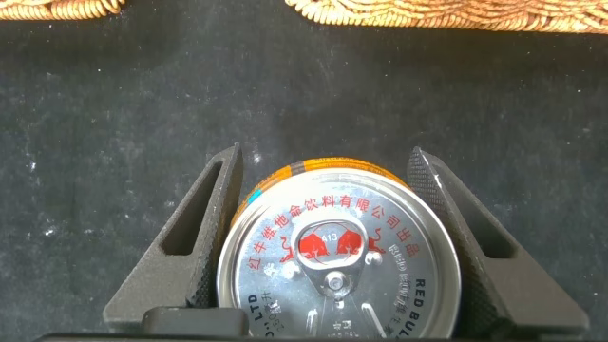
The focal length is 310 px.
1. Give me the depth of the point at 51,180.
Looks like 6.5 inches.
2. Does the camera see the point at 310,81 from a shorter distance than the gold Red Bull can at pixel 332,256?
no
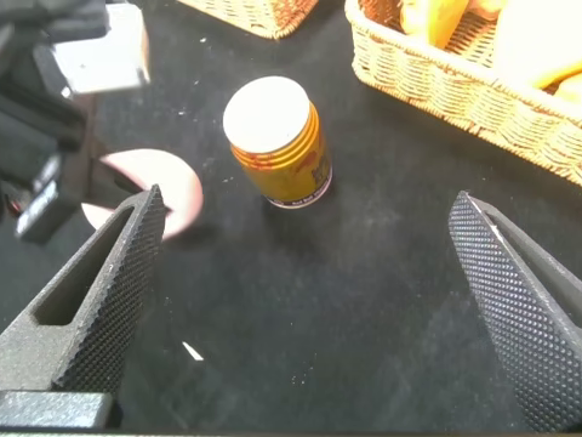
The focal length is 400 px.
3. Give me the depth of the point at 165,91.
Looks like 16.4 inches.
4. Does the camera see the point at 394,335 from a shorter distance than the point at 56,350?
no
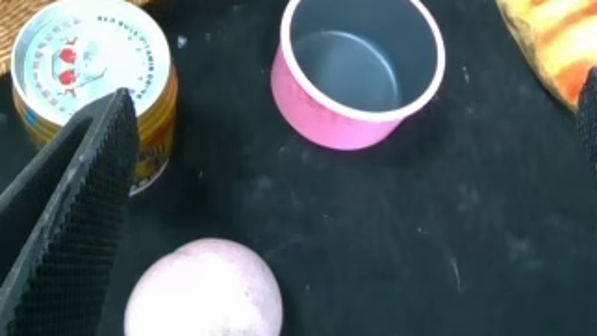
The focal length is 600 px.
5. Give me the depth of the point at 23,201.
Looks like 3.5 inches.
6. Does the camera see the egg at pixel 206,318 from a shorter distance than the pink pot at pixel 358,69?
yes
